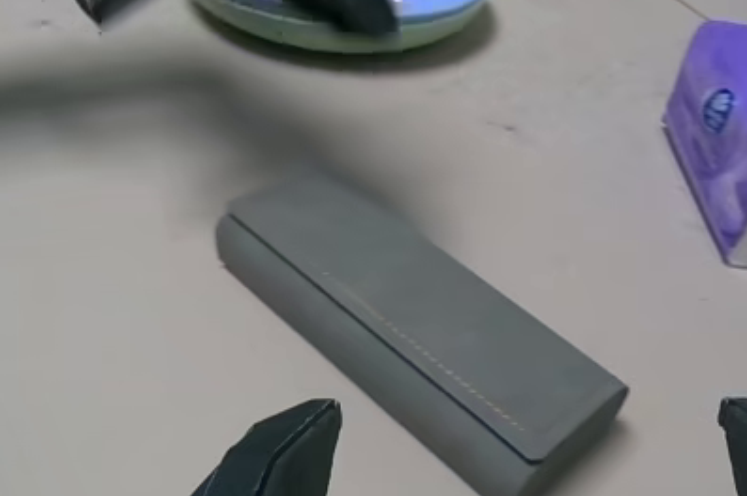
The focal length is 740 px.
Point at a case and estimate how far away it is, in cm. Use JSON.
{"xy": [424, 339], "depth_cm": 23.9}
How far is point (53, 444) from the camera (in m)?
0.218
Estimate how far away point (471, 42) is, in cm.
44.5
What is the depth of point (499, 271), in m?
0.305
